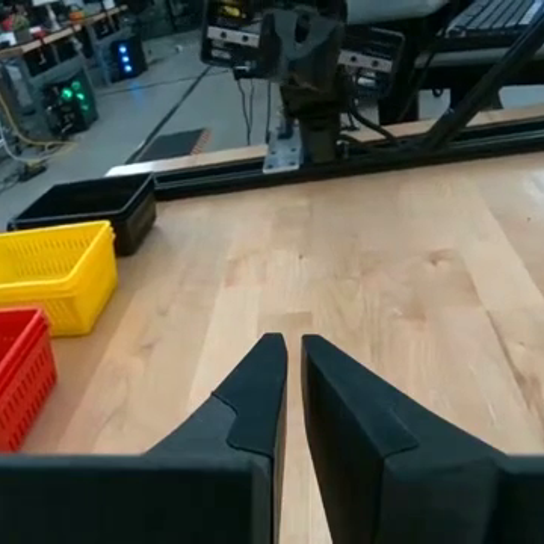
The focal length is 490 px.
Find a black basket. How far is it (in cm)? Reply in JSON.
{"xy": [73, 203], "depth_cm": 65.8}
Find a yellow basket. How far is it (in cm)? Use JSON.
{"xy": [43, 266], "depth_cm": 54.6}
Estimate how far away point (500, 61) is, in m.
0.583
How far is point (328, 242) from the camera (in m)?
0.532
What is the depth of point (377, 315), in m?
0.415
